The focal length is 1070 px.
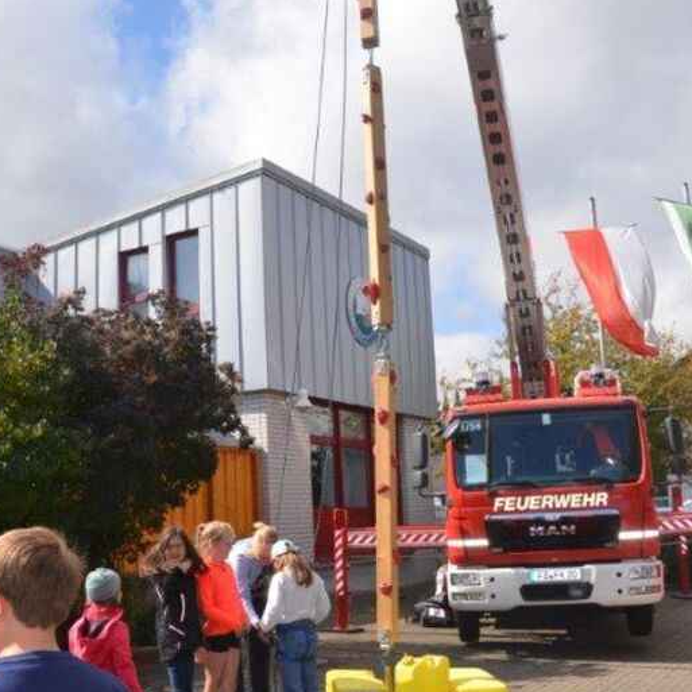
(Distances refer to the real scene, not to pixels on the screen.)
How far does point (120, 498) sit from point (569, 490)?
494 centimetres

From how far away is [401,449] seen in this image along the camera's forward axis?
21.9 metres

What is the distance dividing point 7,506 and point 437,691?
435 cm

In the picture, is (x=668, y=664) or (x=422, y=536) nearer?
(x=668, y=664)

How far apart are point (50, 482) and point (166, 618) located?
3.54 m

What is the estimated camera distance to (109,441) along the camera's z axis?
34.4 ft

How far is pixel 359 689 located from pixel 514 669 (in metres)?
3.57

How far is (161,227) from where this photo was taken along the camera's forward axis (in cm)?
1878

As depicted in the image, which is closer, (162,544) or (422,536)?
(162,544)

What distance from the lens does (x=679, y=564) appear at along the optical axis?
18581 mm

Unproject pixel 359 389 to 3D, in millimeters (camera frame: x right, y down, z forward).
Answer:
(255, 818, 20301)

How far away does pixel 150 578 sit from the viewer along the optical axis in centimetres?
746

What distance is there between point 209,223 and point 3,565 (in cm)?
1614

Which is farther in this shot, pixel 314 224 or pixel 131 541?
pixel 314 224

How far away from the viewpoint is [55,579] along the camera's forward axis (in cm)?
244

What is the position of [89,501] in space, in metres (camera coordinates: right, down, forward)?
(-2.60, 1.58, 10.81)

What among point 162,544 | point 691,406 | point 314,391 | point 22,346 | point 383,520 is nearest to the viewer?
point 162,544

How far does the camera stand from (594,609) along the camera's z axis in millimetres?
11951

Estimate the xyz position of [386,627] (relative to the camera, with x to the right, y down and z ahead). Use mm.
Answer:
(315, 2197, 8340)

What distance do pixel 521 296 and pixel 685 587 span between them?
6.55 m

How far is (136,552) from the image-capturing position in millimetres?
12093

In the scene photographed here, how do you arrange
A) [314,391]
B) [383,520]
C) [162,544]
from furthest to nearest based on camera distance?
[314,391] > [383,520] > [162,544]

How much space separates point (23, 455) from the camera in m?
9.81
